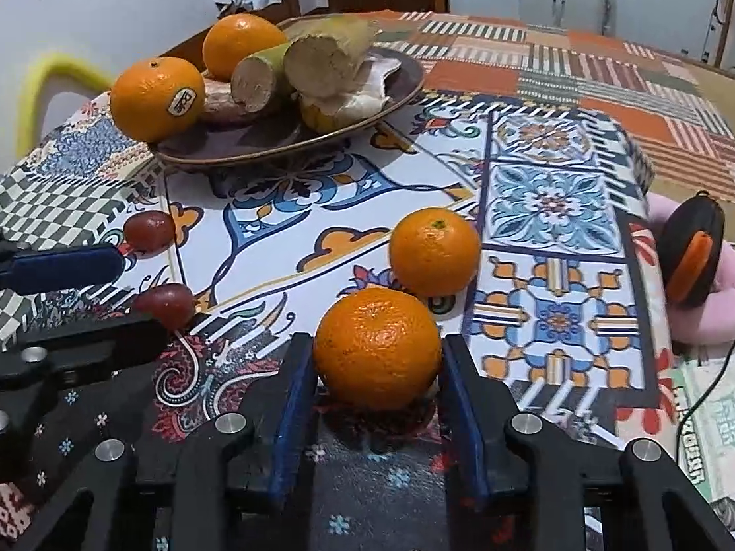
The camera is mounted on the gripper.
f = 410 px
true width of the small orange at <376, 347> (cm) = 3.6
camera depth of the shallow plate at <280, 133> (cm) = 24.4
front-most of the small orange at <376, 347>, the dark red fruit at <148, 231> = small orange
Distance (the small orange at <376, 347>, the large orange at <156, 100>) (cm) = 19.3
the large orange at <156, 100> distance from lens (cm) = 20.0
